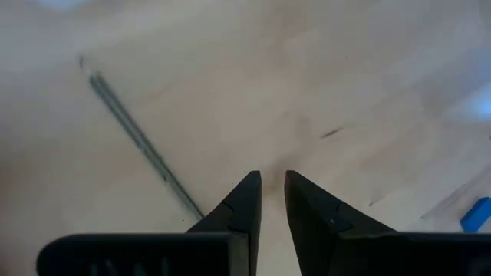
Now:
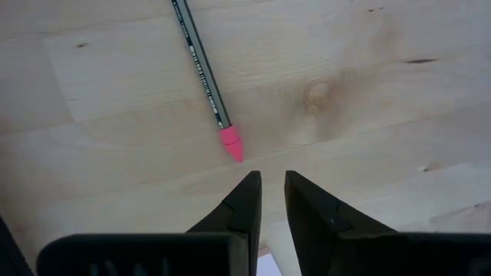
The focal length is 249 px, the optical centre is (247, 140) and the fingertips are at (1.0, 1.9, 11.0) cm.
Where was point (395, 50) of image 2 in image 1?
[312, 128]
